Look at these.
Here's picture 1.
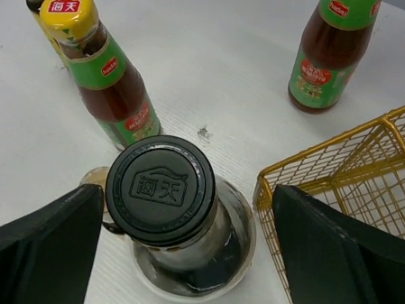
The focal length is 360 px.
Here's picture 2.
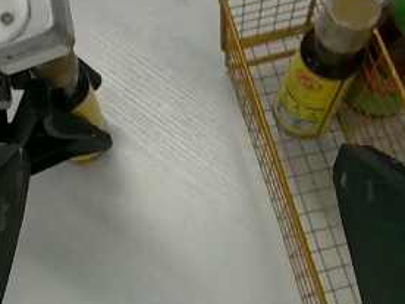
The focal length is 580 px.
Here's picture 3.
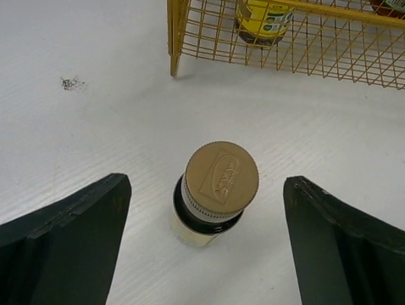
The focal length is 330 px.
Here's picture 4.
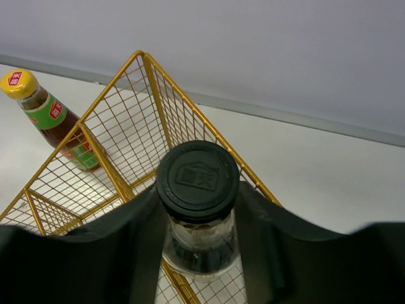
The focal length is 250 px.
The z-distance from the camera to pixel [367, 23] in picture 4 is 11.6 in.
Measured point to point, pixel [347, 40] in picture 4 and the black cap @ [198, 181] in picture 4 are 13.0 in apart.
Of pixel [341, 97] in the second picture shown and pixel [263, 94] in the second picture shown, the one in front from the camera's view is pixel [341, 97] in the second picture shown.
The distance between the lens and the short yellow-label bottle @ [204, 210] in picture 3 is 4.9 in.
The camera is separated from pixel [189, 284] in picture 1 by 6.4 in.
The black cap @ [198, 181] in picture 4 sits 3.9 in from the camera.
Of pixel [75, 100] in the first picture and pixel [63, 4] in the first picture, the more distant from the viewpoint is pixel [75, 100] in the first picture.
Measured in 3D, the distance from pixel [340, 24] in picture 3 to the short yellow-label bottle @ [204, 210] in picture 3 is 11.2 in.
